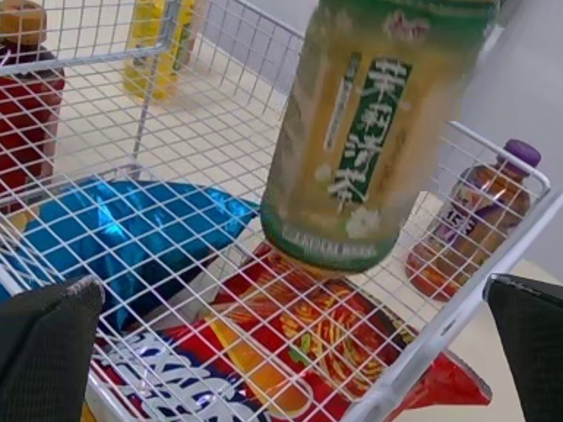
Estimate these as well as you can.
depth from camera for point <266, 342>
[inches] Point <266, 342> sits about 11.1 inches away.
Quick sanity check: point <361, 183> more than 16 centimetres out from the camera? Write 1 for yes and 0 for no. 1
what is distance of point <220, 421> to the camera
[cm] Roughly 25.6 centimetres from the viewpoint.
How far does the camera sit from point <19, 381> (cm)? Point <19, 381> sits about 6.5 centimetres away.
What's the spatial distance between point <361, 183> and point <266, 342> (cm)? Straight line: 10.8 centimetres.
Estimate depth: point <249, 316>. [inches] Maybe 11.5 inches.
